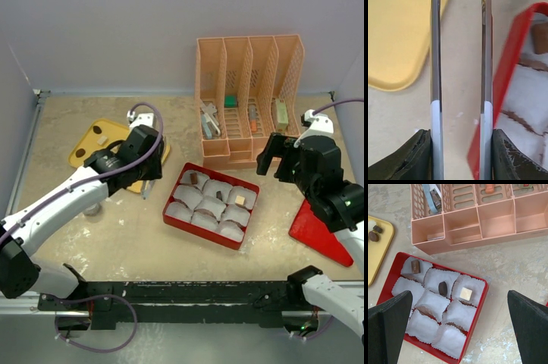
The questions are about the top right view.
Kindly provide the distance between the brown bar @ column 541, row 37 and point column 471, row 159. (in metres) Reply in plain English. Roughly 0.164 m.
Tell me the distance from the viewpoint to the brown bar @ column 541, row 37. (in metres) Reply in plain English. Roughly 0.313 m.
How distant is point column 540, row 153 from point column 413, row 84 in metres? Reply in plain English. Just about 0.172 m.
